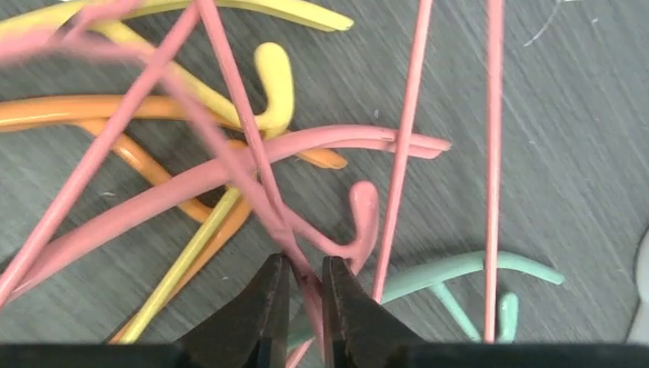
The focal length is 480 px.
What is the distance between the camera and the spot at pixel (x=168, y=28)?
The depth is 15.3 cm.
